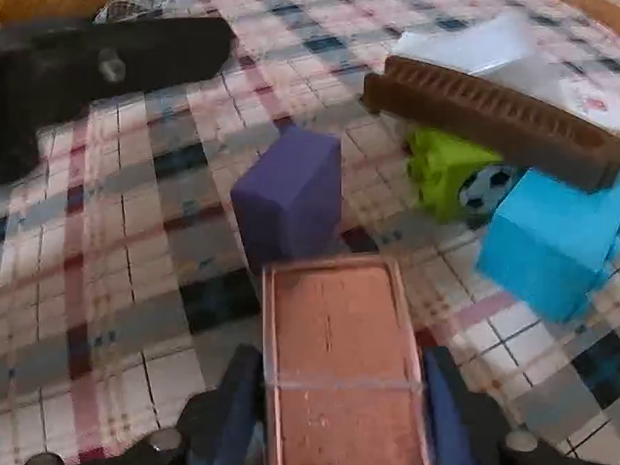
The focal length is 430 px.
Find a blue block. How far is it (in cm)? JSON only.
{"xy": [553, 247], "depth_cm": 12.0}
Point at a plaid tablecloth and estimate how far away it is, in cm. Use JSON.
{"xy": [75, 359], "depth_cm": 12.6}
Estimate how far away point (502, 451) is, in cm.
7.3
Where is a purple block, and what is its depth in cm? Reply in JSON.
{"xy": [289, 205], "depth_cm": 11.8}
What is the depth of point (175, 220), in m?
0.167
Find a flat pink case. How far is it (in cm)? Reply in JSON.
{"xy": [346, 380], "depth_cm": 10.9}
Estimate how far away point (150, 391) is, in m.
0.120
